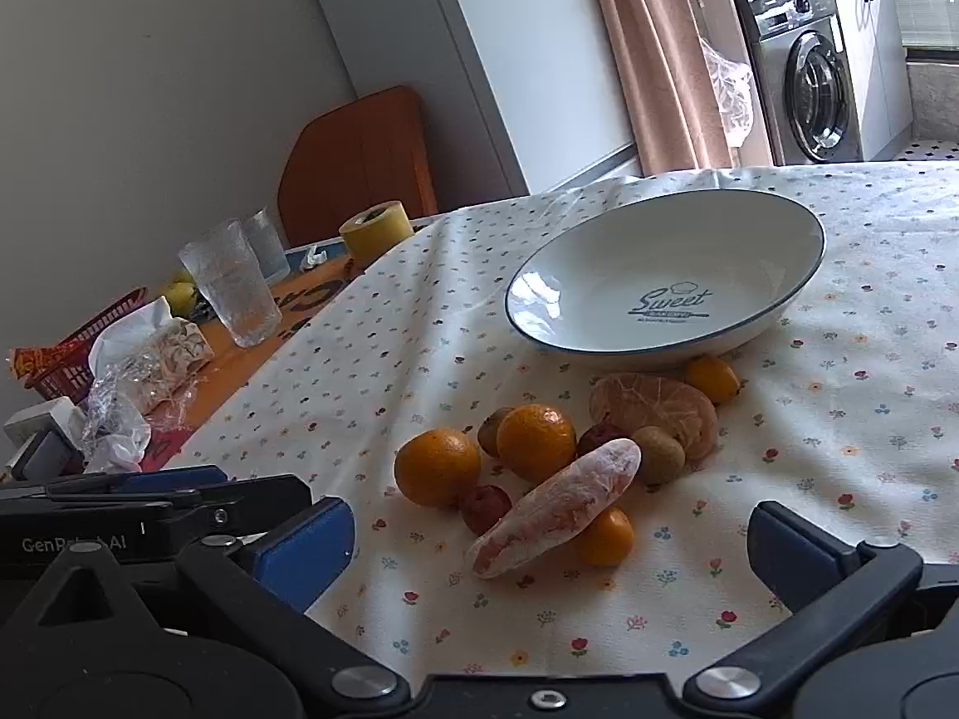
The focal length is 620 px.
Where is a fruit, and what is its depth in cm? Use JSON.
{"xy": [439, 464], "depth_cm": 29.5}
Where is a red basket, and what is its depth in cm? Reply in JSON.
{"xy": [70, 378], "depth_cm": 63.2}
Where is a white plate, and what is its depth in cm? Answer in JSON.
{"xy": [665, 281], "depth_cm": 42.2}
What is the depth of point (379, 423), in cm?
39.8
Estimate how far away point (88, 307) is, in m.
1.11
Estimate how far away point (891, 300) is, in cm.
33.1
